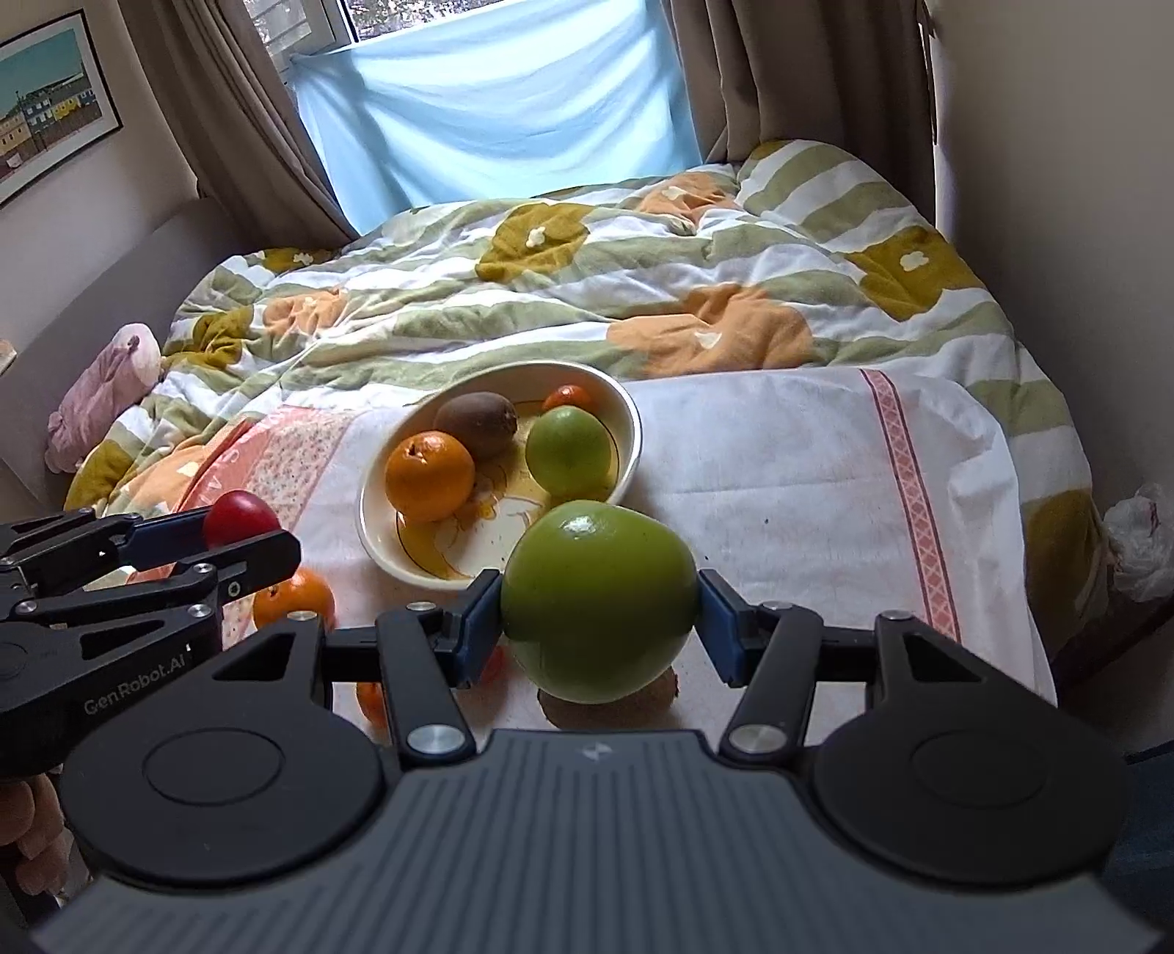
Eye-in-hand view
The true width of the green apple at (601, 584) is 4.6 centimetres.
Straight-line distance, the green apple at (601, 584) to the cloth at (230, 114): 181.2 centimetres.
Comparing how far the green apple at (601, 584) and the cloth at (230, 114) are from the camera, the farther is the cloth.
